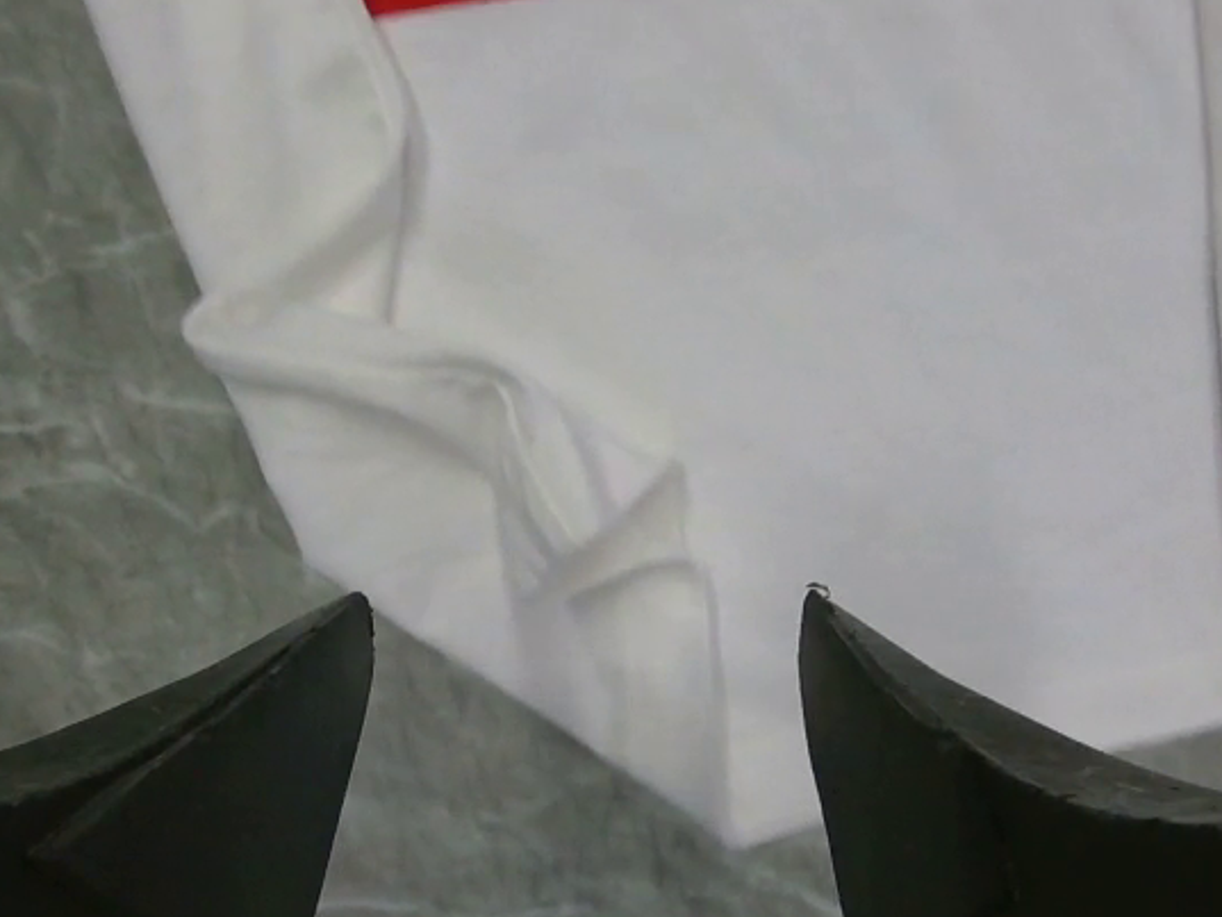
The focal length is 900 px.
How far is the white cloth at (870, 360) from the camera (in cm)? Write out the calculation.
Real size ≈ 24.7 cm
Opposite edges: (246, 422), (1213, 327)
Size in pixels = √((1213 − 246)² + (422 − 327)²) = 972 px
Depth = focal length × real size / size in pixels = 900 × 24.7 / 972 = 22.9 cm
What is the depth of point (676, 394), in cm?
22.5
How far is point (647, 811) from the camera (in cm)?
25.5
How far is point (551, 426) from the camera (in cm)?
21.0
